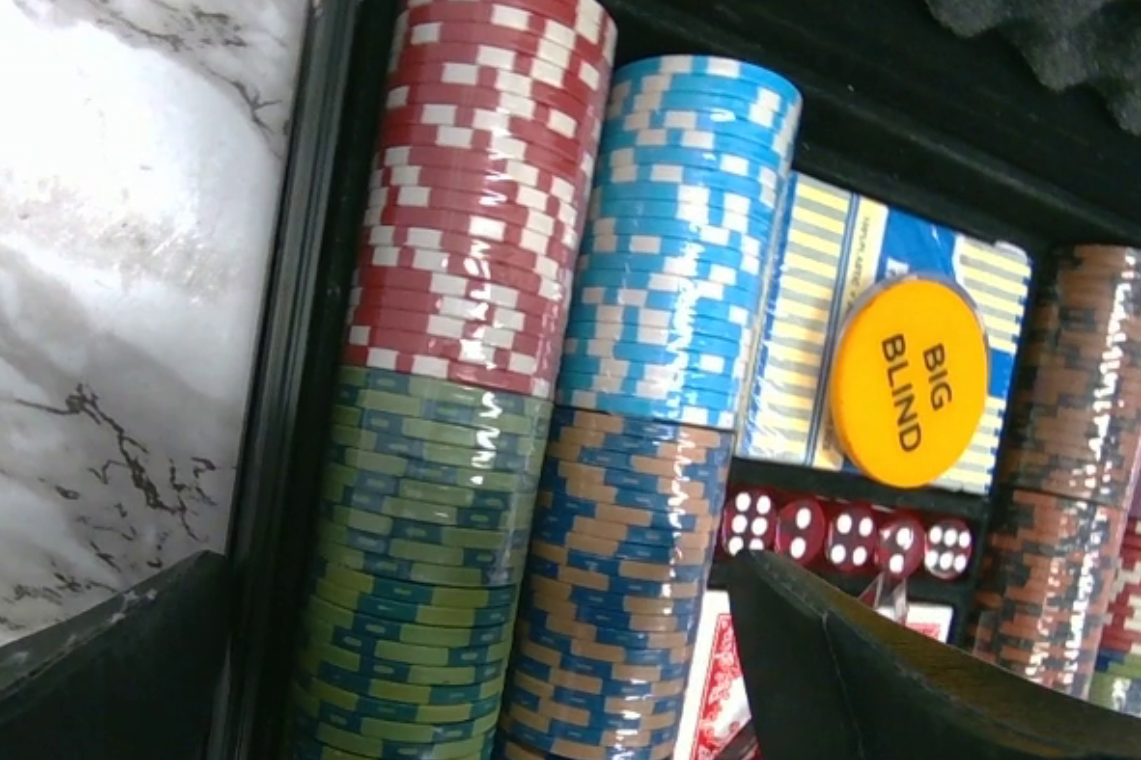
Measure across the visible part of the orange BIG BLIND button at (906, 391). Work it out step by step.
Real span ≈ 4.9 cm
Endpoints: (891, 485), (926, 278)
Apparent span = √((926 − 891)² + (485 − 278)²) = 210 px
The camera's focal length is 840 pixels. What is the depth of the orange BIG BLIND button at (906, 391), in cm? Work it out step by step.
Distance from the camera = focal length × real span / apparent span = 840 × 4.9 / 210 = 19.6 cm
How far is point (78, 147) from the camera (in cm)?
14.9
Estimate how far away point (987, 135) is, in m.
0.20
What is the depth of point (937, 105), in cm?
18.7
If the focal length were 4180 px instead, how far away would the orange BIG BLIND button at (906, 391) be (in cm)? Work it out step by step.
Distance from the camera = focal length × real span / apparent span = 4180 × 4.9 / 210 = 97.5 cm
